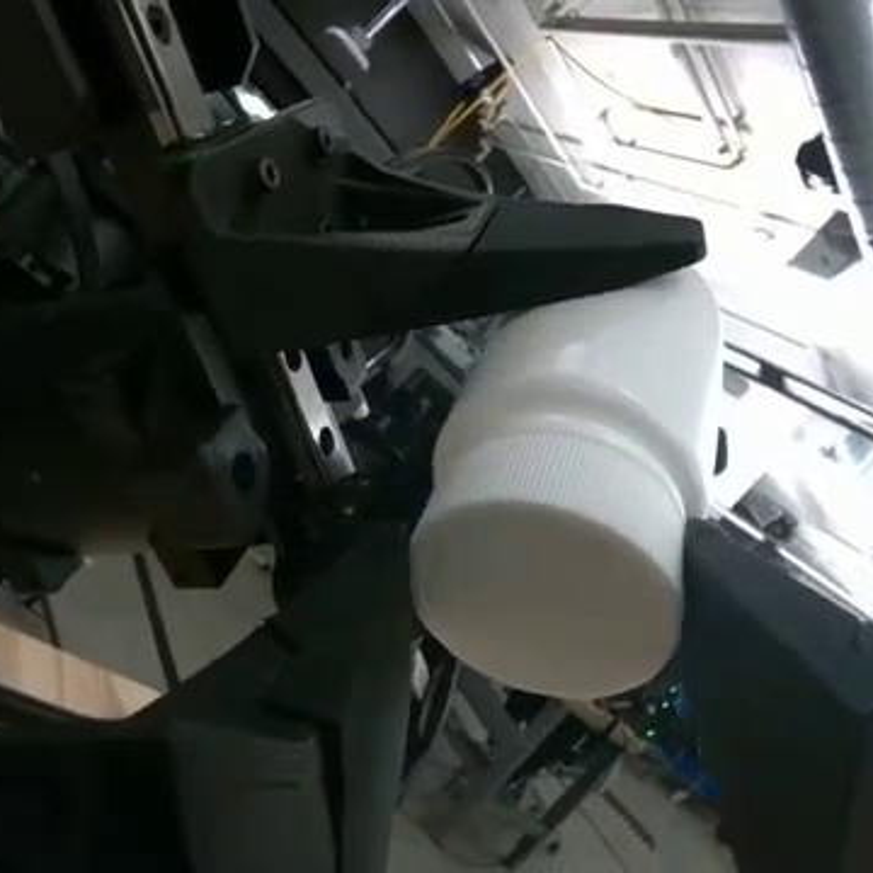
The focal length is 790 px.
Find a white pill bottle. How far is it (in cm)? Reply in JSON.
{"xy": [566, 515], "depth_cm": 8.4}
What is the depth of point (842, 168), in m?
2.239
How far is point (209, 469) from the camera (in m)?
0.127
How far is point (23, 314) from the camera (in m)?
0.141
